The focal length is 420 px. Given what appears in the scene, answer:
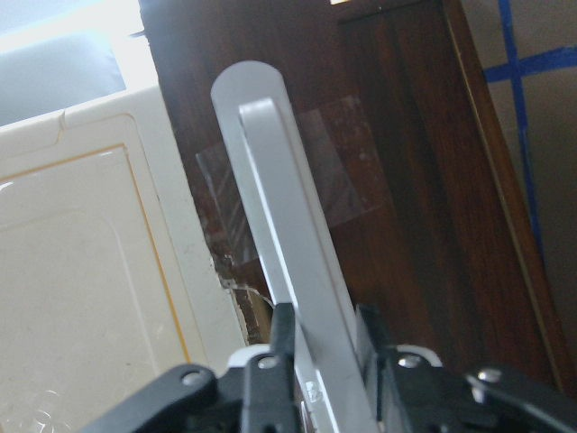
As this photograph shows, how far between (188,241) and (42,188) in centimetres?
10.2

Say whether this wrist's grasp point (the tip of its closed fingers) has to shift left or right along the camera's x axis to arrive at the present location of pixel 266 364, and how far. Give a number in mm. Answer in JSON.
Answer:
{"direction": "left", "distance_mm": 19}

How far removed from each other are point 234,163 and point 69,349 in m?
0.201

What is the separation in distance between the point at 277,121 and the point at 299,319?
69mm

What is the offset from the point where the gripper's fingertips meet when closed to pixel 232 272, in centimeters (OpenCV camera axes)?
(-4.1, -1.1, 3.9)

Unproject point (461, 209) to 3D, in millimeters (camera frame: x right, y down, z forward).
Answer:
(111, -3, 282)

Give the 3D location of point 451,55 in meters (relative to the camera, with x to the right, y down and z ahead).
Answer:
(0.105, -0.108, 0.284)

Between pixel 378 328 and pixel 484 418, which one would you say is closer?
pixel 484 418

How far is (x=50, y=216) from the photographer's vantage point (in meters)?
0.278

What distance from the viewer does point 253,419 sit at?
0.262 feet

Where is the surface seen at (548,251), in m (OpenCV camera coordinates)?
(0.167, 0.024, 0.278)

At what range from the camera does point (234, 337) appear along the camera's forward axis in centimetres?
28.0

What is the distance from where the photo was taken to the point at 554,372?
0.283 metres

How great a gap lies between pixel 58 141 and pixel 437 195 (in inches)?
10.01

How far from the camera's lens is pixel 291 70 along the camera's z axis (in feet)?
0.625

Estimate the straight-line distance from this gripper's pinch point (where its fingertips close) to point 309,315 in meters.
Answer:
0.017

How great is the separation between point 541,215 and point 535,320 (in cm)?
7.2

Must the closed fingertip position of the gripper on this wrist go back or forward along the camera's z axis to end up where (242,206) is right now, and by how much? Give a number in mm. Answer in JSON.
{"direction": "forward", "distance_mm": 33}

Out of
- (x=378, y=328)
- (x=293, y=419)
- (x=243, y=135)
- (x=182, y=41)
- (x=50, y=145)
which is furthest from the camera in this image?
(x=50, y=145)

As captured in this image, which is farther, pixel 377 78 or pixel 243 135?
pixel 377 78

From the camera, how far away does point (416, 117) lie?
28.2 centimetres

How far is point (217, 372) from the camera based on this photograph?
0.279 meters

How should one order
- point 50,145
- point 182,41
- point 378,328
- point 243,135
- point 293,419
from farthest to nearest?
1. point 50,145
2. point 182,41
3. point 243,135
4. point 378,328
5. point 293,419

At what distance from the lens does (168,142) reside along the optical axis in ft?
0.917

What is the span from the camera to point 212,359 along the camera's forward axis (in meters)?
0.280

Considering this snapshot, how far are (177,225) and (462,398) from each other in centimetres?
22.1

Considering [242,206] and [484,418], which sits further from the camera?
[242,206]
